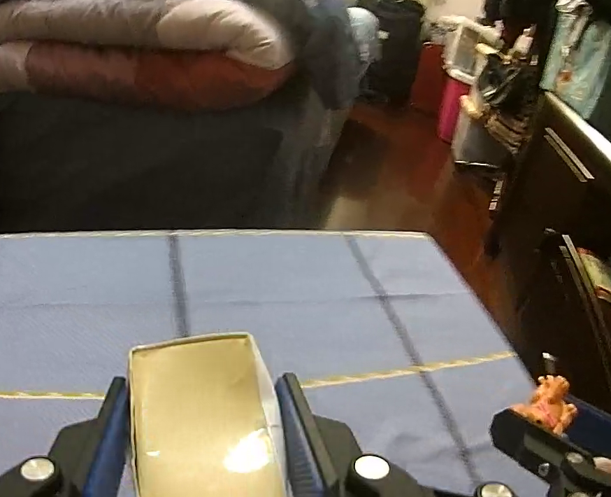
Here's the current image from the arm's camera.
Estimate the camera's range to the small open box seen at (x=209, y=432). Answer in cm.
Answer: approx. 9.7 centimeters
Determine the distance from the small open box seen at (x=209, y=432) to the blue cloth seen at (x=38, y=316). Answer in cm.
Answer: approx. 21.4 centimeters
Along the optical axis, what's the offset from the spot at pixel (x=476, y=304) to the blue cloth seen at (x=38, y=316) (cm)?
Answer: approx. -13.6 centimeters
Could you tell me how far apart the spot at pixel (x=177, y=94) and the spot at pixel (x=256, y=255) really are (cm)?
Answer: approx. 31.0 centimeters
